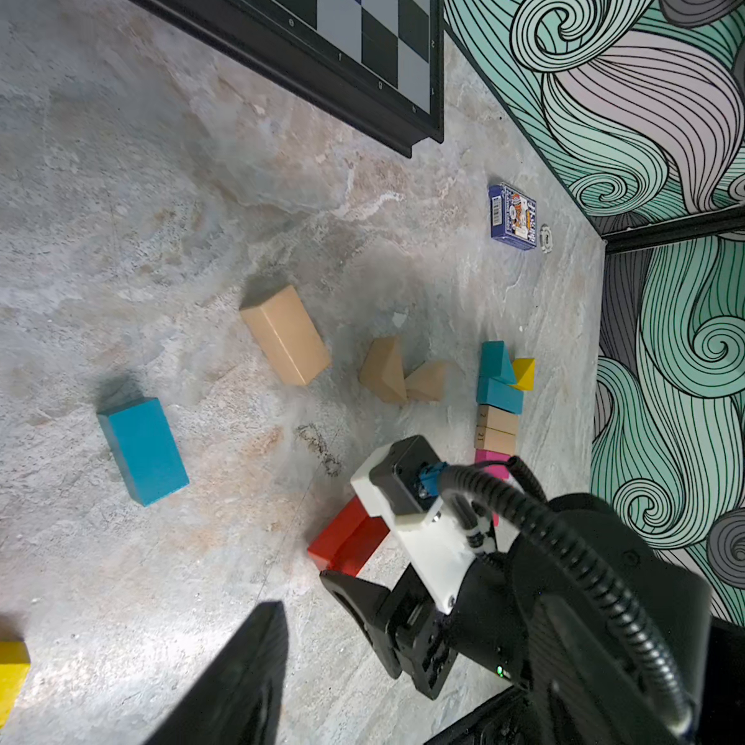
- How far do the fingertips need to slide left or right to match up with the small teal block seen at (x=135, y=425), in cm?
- I'd say 14 cm left.
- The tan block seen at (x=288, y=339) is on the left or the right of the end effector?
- I'm going with left.
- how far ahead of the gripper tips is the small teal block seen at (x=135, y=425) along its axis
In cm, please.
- Roughly 12 cm ahead of the tips.
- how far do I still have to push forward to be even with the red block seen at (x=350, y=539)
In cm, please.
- 17 cm along the approach axis.
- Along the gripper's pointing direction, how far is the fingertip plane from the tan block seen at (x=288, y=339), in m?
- Looks like 0.20 m.
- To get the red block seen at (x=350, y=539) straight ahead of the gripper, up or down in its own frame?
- Go down.
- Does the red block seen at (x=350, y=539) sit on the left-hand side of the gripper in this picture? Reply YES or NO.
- YES
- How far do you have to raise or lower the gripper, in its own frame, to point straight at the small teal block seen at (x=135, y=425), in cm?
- You'd move 3 cm down.
